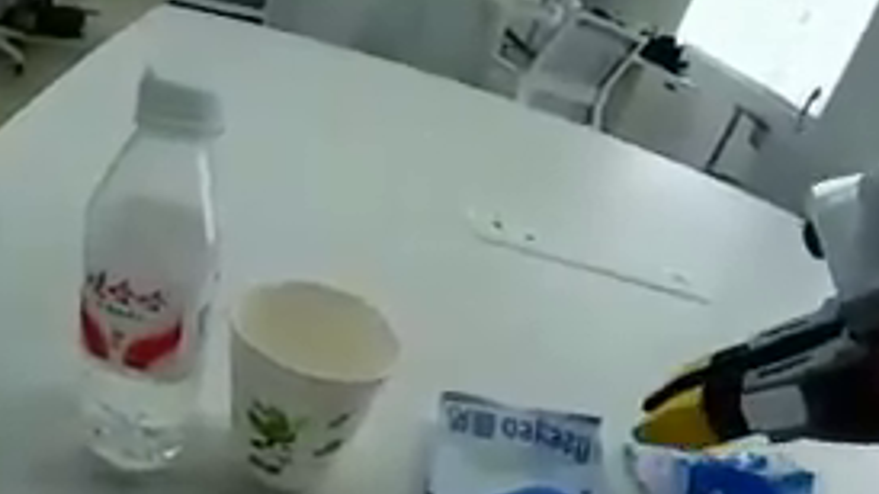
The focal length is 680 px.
The white paper cup has a width of 6.2 cm.
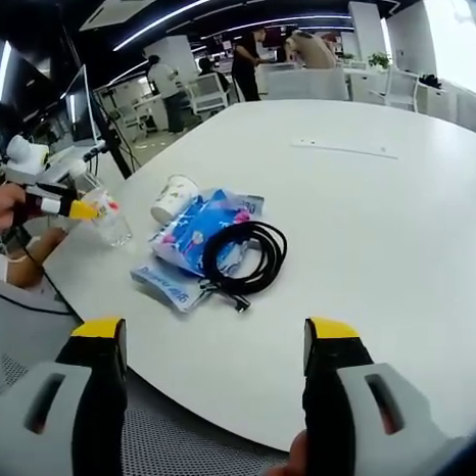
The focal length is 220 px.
The cup has a width of 5.0 cm.
